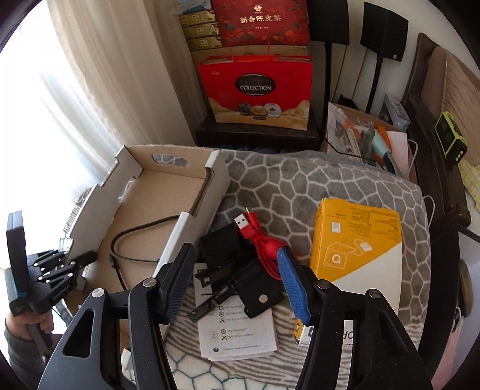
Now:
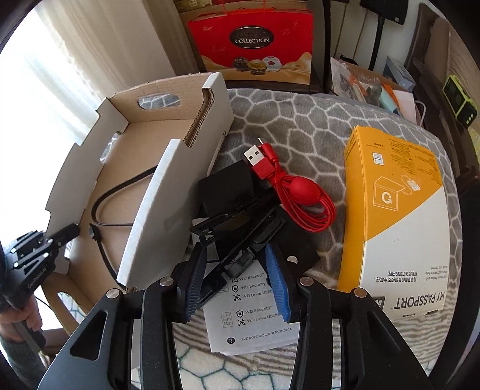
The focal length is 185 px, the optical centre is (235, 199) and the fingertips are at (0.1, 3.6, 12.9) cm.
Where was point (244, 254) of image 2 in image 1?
[229, 289]
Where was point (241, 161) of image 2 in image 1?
[232, 224]
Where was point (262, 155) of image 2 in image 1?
[247, 222]
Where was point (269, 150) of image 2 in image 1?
[253, 217]
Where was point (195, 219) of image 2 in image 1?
[196, 263]
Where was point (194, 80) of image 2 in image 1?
[199, 152]
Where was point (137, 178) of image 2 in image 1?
[151, 224]
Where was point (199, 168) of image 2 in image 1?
[201, 228]
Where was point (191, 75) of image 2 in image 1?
[197, 148]
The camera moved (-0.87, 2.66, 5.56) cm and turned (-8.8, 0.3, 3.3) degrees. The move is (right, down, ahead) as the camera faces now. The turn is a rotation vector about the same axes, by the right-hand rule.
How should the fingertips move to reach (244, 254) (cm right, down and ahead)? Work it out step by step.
Match in image 1: (229, 289)
Lens distortion: too large to triangulate
Depth by eye ≈ 12.1 cm
Right of the camera = (x - centre x) · depth / focal length = (244 - 235) · 12.1 / 185 = 0.6 cm
Down from the camera = (y - centre y) · depth / focal length = (254 - 199) · 12.1 / 185 = 3.6 cm
Offset = (right, down, depth) - fingertips = (0.6, 3.6, 12.1) - (0.1, 3.6, 12.9) = (0.5, 0.0, -0.8) cm
Would closing now pinch that exact spot? yes
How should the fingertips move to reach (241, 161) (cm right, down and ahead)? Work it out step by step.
Match in image 1: (232, 224)
Lens distortion: small
Without the rotation = (232, 224) rotated by (8.8, -0.3, -3.3) degrees = (232, 196)
Shift in y = 196 - 161 = 35 px
Pixels from centre = 196 - 199 = -3 px
Depth = (focal length · move down - pixels from centre · move ahead) / shift = (185 · 2.66 - (-3) · 5.56) / 35 = (492.1 - (-16.68)) / 35 = 508.78 / 35 = 14.5 cm
Right of the camera = (x - centre x) · depth / focal length = (241 - 235) · 14.5 / 185 = 0.5 cm
Down from the camera = (y - centre y) · depth / focal length = (161 - 199) · 14.5 / 185 = -3.0 cm
Offset = (right, down, depth) - fingertips = (0.5, -3.0, 14.5) - (0.1, 3.6, 12.9) = (0.4, -6.6, 1.6) cm
Would closing now pinch that exact spot? no
